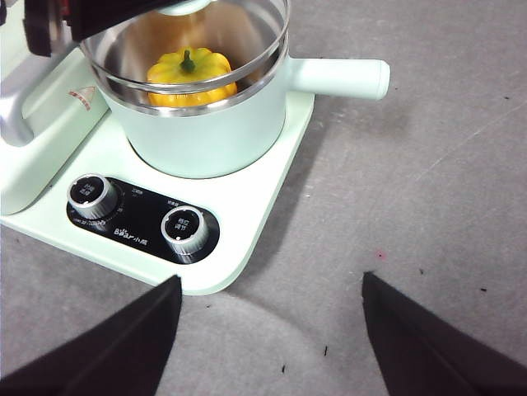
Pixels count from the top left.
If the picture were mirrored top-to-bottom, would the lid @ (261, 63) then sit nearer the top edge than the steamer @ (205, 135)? no
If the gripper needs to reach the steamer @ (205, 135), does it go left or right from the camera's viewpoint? left
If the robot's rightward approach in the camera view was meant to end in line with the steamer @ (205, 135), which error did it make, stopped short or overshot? overshot
